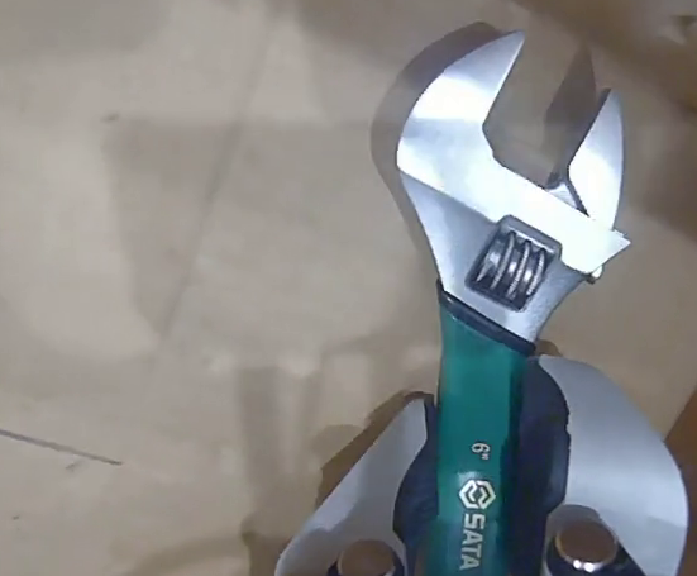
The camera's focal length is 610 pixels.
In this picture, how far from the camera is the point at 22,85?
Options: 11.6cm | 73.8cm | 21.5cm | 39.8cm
11.6cm
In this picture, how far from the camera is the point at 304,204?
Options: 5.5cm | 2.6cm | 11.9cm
11.9cm
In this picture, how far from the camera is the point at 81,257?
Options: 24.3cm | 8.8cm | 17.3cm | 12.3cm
12.3cm
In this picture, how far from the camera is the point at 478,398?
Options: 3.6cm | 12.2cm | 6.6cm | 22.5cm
12.2cm
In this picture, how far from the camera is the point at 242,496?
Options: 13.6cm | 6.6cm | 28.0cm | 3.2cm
13.6cm
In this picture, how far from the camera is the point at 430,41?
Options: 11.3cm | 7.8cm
11.3cm
